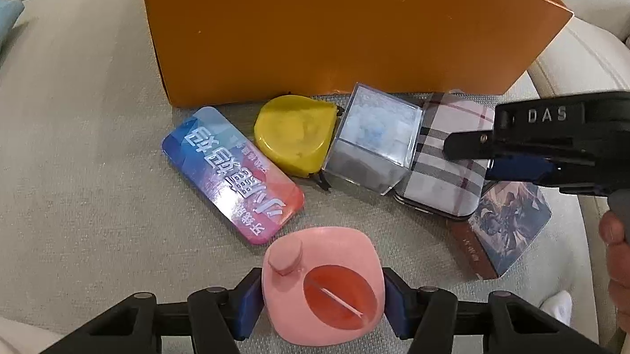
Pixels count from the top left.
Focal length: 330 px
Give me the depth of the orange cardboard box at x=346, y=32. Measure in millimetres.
That's 177 mm.
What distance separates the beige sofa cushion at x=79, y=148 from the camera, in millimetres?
Roughly 191 mm.
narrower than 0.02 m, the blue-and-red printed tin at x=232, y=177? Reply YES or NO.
NO.
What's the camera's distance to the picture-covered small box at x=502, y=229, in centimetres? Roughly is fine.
Looks like 19 cm.
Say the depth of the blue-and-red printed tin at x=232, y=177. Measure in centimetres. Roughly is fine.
About 18 cm from the camera.
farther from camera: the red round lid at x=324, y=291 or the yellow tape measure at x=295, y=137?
The yellow tape measure is further.
